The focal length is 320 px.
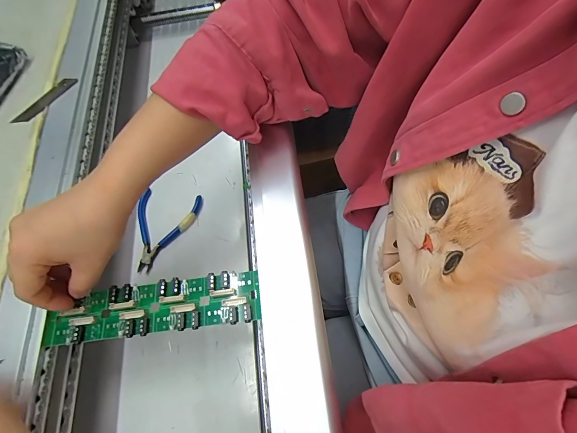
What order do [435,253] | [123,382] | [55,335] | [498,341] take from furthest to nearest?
[123,382] > [55,335] > [435,253] > [498,341]

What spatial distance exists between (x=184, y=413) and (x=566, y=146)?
1.256 ft

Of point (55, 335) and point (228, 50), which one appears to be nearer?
point (228, 50)

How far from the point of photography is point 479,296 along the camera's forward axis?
0.194 m

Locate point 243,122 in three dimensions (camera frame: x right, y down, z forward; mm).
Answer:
(-37, -77, 266)

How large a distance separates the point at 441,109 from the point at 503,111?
3.6cm

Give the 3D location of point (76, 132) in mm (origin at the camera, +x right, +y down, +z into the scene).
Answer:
(-237, -95, 362)

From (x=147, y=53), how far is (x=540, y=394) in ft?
2.262

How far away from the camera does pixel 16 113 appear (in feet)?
1.211

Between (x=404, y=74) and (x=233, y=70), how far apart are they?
132 mm

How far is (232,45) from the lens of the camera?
24.7cm

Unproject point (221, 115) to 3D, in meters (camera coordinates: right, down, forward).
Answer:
(-0.054, -0.080, 0.257)

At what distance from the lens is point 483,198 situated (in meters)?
0.205

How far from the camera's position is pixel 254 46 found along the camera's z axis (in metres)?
0.246

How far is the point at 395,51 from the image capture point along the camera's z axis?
9.39 inches

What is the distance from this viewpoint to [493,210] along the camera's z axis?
7.77 inches

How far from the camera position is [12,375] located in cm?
25.3

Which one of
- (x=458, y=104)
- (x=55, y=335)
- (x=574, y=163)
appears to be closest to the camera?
(x=574, y=163)

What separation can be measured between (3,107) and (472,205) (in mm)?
492

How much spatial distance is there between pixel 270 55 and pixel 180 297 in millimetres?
211

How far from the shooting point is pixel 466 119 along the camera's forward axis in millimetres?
203

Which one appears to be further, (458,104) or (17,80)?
(17,80)

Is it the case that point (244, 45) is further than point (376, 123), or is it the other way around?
point (376, 123)
